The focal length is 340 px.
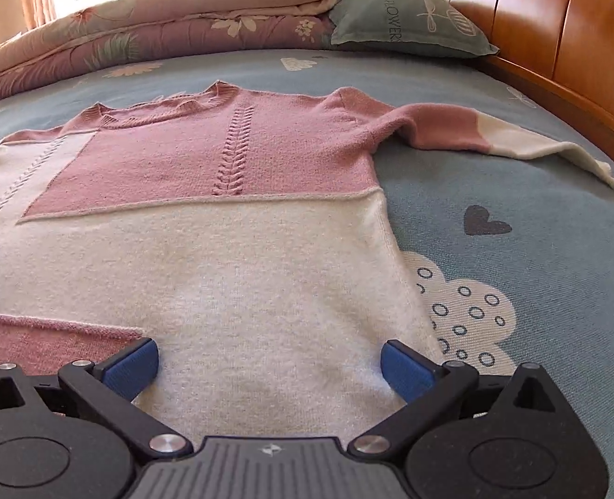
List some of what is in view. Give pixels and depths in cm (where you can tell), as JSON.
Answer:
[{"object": "bed", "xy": [538, 186], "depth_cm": 27.9}, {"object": "headboard", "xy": [584, 27]}, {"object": "sweater", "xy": [236, 246], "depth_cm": 19.3}, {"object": "quilt", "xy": [120, 37], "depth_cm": 71.8}]

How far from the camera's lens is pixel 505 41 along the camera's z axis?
2.166 ft

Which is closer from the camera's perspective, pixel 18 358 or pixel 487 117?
pixel 18 358

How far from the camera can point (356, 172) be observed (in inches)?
10.06

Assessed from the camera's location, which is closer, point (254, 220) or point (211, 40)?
point (254, 220)

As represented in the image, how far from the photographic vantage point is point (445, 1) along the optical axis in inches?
28.99

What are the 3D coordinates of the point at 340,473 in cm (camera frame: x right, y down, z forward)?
(0.6, 3.3, 4.4)

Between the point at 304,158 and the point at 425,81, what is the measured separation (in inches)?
17.65

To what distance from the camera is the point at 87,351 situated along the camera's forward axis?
0.13 meters

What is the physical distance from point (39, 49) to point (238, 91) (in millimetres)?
843

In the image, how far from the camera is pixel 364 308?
0.536 ft

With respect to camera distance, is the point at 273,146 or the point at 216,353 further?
the point at 273,146

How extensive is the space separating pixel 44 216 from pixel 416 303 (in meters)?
0.26

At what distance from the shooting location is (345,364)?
14.1cm

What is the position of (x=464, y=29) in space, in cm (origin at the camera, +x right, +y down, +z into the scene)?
(42.2, -56.5, 69.5)

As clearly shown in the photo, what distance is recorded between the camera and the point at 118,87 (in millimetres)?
533

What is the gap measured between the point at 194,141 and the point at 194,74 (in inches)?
14.10

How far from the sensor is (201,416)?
119 millimetres
